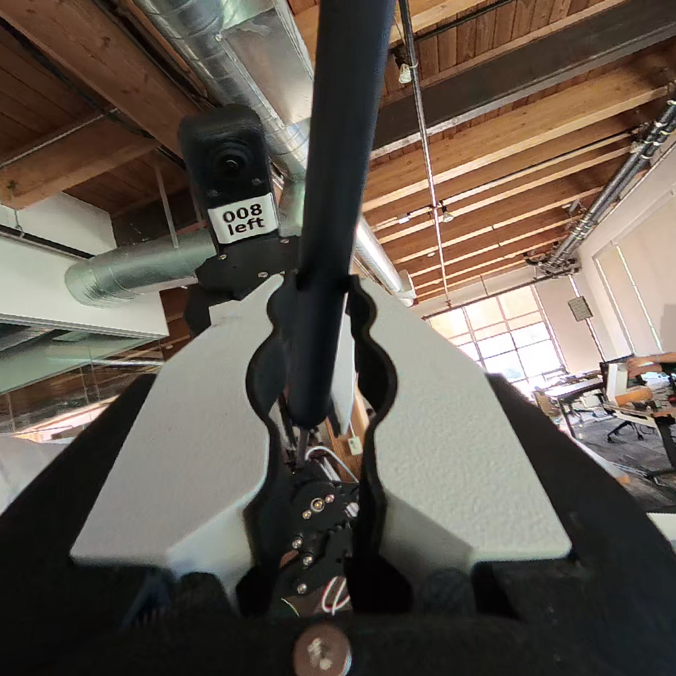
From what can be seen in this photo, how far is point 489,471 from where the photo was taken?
76 mm

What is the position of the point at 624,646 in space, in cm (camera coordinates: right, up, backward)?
(3.2, -3.4, -5.6)

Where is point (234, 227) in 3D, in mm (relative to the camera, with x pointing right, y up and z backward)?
(-64, 69, -293)

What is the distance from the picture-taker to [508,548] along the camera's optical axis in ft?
0.216

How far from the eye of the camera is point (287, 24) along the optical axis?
181.3cm

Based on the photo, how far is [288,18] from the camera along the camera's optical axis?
73.56 inches

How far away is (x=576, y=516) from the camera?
70mm

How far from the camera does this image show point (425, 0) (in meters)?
2.386

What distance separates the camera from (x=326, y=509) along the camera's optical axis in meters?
0.256

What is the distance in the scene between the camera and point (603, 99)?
4106mm

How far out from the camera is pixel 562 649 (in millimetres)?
53
